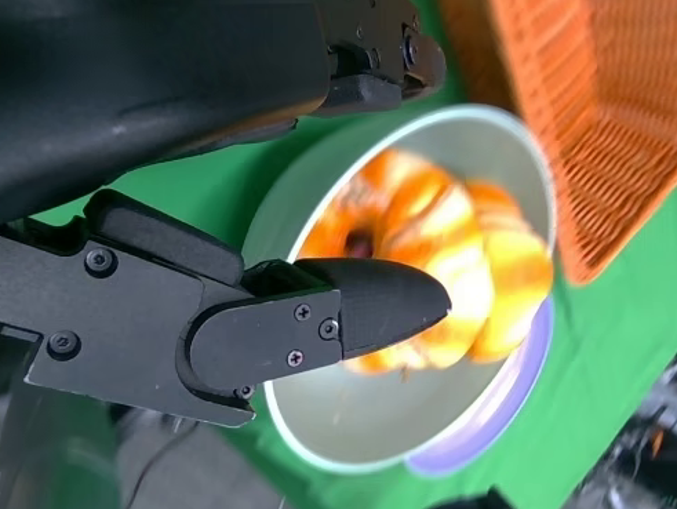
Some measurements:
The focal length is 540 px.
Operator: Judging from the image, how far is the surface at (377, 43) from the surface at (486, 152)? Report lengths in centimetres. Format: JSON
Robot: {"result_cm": 17.6}
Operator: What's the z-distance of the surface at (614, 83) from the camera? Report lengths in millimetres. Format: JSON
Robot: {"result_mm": 429}
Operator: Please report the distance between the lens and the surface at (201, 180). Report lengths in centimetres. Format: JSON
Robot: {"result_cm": 28.5}
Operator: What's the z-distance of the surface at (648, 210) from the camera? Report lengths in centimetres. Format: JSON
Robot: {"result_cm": 40.8}
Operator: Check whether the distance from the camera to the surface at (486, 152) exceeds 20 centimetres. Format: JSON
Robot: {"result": true}
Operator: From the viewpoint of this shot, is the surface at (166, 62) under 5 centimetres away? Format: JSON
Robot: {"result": false}
